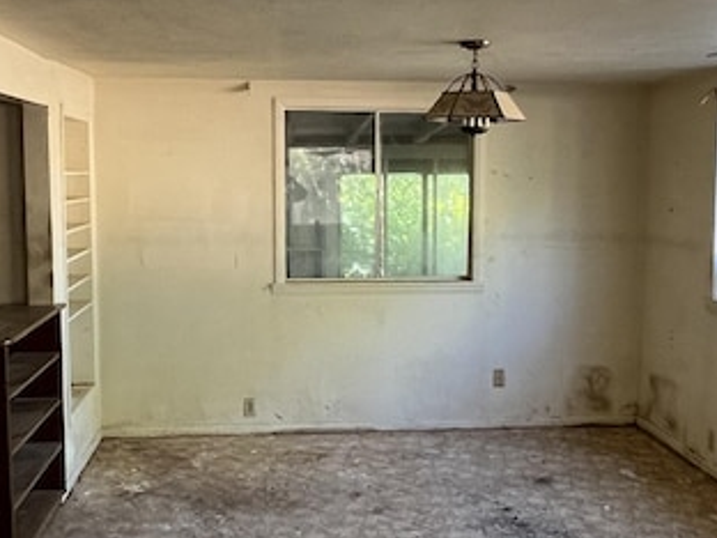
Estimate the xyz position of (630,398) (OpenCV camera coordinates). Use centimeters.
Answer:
(190, 91, 599)

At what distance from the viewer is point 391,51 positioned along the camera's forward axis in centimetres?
421

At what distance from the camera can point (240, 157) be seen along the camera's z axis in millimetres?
5522

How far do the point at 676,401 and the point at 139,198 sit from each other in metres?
3.65

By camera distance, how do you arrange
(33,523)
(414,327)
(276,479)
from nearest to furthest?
1. (33,523)
2. (276,479)
3. (414,327)

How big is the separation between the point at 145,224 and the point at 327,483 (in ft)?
6.68

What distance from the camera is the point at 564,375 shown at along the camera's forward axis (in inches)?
234

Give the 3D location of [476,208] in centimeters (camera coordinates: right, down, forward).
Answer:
(79, -41, 574)

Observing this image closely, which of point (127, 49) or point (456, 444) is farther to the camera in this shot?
point (456, 444)

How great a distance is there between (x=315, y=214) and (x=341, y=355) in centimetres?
95

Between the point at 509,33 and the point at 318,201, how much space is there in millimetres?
2265

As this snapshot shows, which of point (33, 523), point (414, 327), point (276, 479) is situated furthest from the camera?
point (414, 327)

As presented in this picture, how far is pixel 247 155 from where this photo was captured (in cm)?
552

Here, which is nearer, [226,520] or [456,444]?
[226,520]

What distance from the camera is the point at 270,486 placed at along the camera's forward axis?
188 inches

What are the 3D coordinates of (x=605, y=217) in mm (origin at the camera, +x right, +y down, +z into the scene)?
(1680, -351, 5839)

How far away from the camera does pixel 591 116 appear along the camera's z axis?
5.75 m

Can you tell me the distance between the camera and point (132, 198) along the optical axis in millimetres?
5504

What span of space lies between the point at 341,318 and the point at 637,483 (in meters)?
2.09

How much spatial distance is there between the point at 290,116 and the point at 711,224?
2658mm

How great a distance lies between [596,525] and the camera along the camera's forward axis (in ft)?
13.9

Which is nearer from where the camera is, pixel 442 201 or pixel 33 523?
pixel 33 523

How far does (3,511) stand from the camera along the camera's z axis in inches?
140
